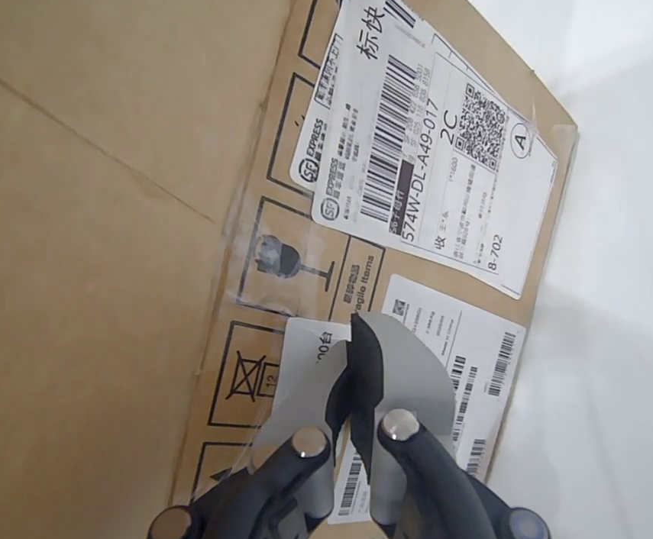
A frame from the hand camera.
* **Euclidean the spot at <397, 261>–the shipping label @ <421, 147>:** 4.3 cm
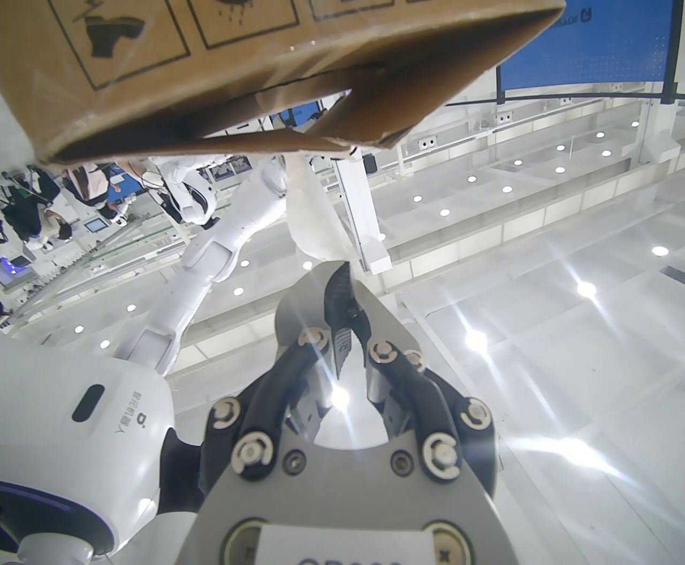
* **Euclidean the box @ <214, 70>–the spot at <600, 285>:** 591.8 cm
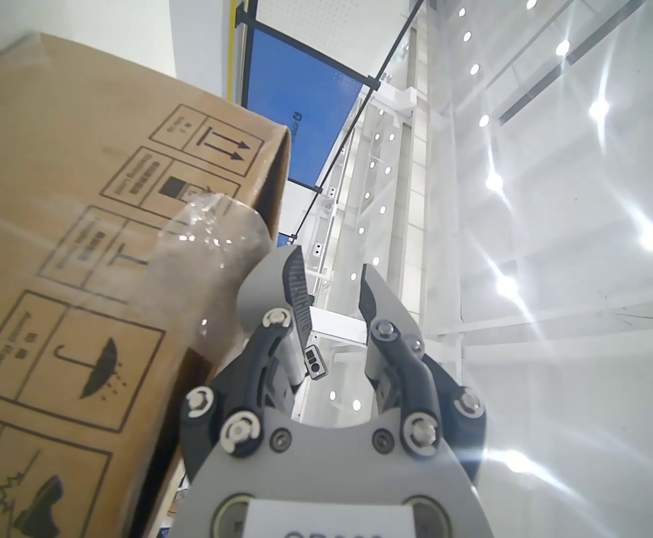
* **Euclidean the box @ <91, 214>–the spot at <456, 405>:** 14.7 cm
